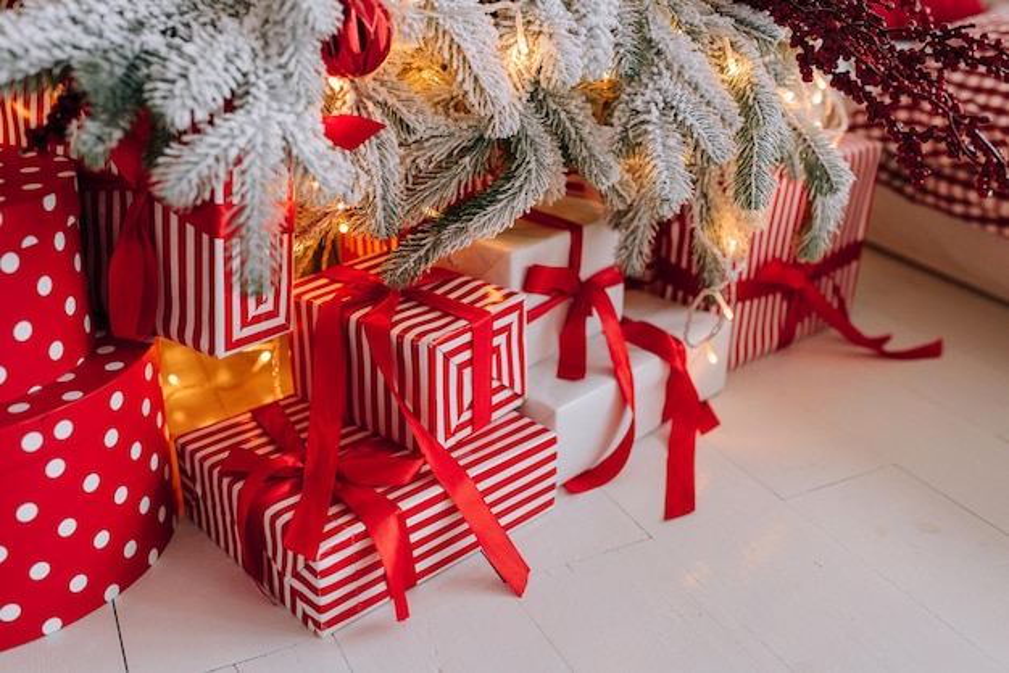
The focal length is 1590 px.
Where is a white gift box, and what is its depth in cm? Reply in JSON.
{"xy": [600, 388], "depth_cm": 149.6}
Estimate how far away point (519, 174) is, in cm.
134.6
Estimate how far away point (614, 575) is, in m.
1.389
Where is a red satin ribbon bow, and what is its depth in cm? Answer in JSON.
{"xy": [419, 432], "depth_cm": 136.3}
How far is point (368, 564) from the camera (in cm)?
132.4
